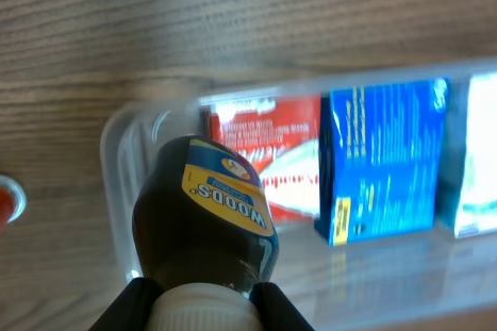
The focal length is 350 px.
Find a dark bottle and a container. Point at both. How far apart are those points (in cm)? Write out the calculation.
Dark bottle: at (204, 233), depth ≈ 9.9 cm
Container: at (373, 284), depth ≈ 30.8 cm
Difference in the image plane ≈ 17.3 cm
Depth difference = 30.8 - 9.9 = 20.9 cm
Total distance = √(difference in the image plane² + depth difference²) = √(17.3² + 20.9²) = 27.1 cm
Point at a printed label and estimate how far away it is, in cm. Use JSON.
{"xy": [220, 185], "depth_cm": 12.0}
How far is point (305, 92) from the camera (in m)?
0.209
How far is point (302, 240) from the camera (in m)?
0.283
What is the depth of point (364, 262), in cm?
29.8
